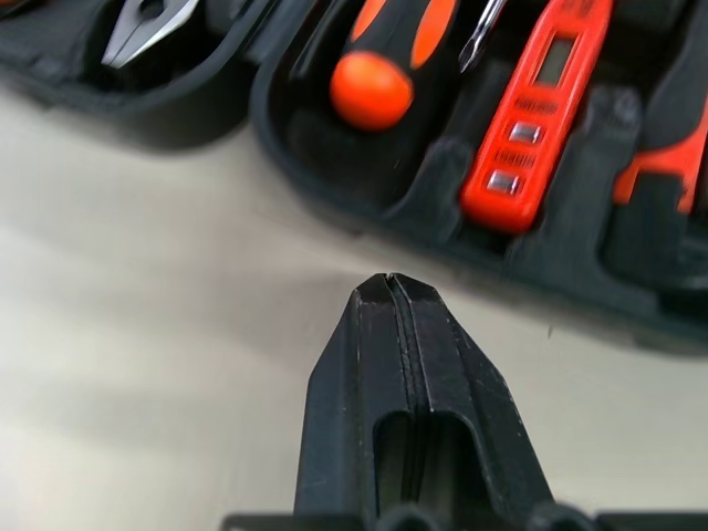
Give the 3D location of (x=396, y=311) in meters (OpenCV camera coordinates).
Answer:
(0.008, 0.008, 0.079)

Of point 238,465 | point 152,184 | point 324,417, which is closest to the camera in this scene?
point 324,417

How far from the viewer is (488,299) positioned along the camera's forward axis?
107 mm

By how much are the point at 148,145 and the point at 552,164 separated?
3.98 inches

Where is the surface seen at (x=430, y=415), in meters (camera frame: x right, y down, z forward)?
(0.010, 0.020, 0.059)

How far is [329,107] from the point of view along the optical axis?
110mm

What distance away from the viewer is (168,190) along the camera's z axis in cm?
11.5

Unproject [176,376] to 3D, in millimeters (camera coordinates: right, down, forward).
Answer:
(-41, 25, 101)

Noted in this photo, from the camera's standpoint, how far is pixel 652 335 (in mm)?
94

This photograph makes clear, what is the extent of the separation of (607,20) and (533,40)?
0.020 metres

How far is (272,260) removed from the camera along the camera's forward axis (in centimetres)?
10.9

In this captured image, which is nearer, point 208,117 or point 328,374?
point 328,374

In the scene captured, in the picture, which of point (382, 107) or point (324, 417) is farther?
point (382, 107)

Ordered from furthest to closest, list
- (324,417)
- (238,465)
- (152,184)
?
(152,184) > (238,465) > (324,417)

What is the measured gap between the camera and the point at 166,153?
11.7cm

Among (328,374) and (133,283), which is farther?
(133,283)

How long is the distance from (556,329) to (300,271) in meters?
0.064

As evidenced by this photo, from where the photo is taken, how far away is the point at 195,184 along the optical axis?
11.5cm

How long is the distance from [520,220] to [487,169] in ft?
0.045

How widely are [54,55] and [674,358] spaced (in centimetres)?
16.6

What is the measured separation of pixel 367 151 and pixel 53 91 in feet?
0.256

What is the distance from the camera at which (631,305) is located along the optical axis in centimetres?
9.2

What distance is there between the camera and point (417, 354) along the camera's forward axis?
0.217 ft
